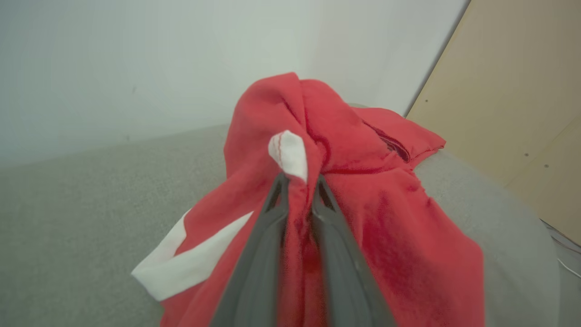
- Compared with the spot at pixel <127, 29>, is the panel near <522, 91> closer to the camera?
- no
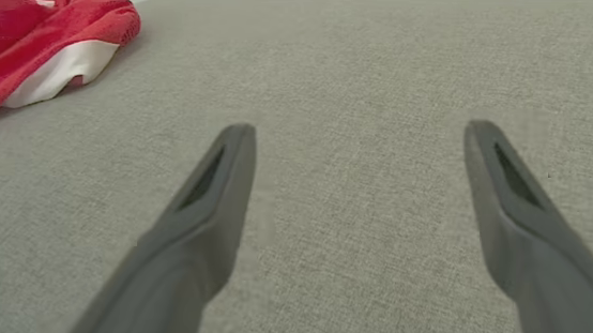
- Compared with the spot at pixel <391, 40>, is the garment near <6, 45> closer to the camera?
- no
